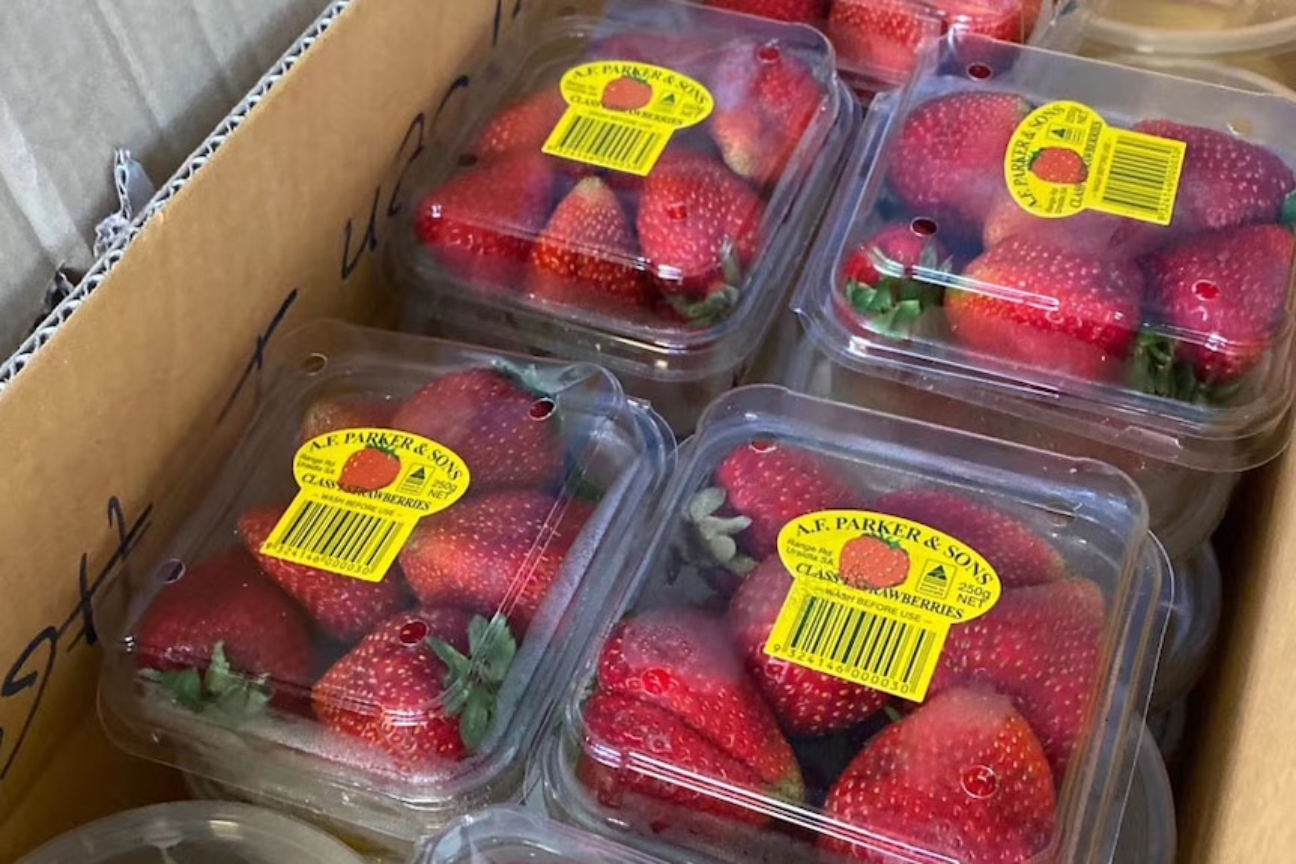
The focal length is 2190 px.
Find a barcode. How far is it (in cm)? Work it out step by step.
Pixel: (862, 645)
Edge pixels: (791, 625), (928, 663)
Apparent size = √((928 - 791)² + (663 - 625)²) = 142 px
Physical size ≈ 3.0 cm
Depth = focal length × physical size / apparent size = 2190 × 3.0 / 142 = 46.3 cm
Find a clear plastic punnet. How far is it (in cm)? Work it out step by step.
Pixel: (384, 579)
Edge pixels: (172, 764), (609, 376)
Apparent size = √((609 - 172)² + (764 - 376)²) = 584 px
Physical size ≈ 13.0 cm
Depth = focal length × physical size / apparent size = 2190 × 13.0 / 584 = 48.8 cm
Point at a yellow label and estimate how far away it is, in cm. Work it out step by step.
Pixel: (877, 597)
Edge pixels: (784, 603), (997, 597)
Apparent size = √((997 - 784)² + (603 - 597)²) = 213 px
Physical size ≈ 4.6 cm
Depth = focal length × physical size / apparent size = 2190 × 4.6 / 213 = 47.3 cm
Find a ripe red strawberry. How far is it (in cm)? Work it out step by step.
Pixel: (1048, 308)
Edge pixels: (946, 296), (1138, 319)
Apparent size = √((1138 - 946)² + (319 - 296)²) = 193 px
Physical size ≈ 4.6 cm
Depth = focal length × physical size / apparent size = 2190 × 4.6 / 193 = 52.2 cm
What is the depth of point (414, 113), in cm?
58.4
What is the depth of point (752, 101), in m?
0.586
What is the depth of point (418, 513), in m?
0.495
